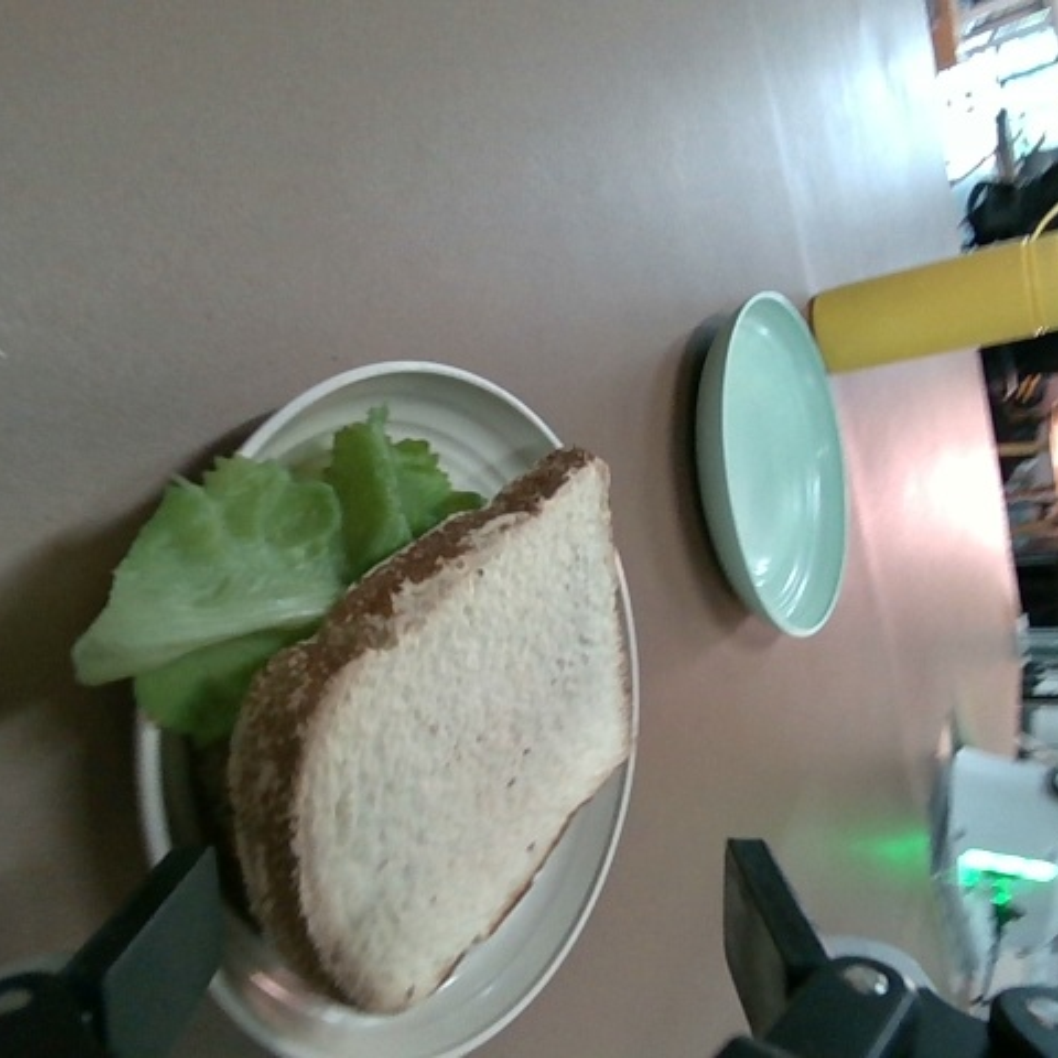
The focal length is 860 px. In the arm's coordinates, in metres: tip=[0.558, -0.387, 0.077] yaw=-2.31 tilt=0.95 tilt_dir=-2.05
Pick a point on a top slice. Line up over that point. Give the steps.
Top slice: at (446, 726)
Where the gripper would land: (370, 841)
Offset right in the picture ≈ 0.024 m
Offset up in the picture ≈ 0.022 m
Picture right, in the arm's axes = (cos(yaw), sin(yaw)) = (cos(-2.31), sin(-2.31)) = (-0.674, -0.739)
Picture up, in the arm's axes = (-sin(yaw), cos(yaw)) = (0.739, -0.674)
Move = offset right * picture right + offset up * picture up = 0.024 * (-0.674, -0.739) + 0.022 * (0.739, -0.674) = (0.000, -0.033) m
Target = tip + move = (0.558, -0.387) + (0.000, -0.033) = (0.558, -0.420) m
Length of the move = sqrt(0.000^2 + (-0.033)^2) = 0.033 m
Lined up to begin with (within 0.02 m)? 0.033 >= 0.02, so no
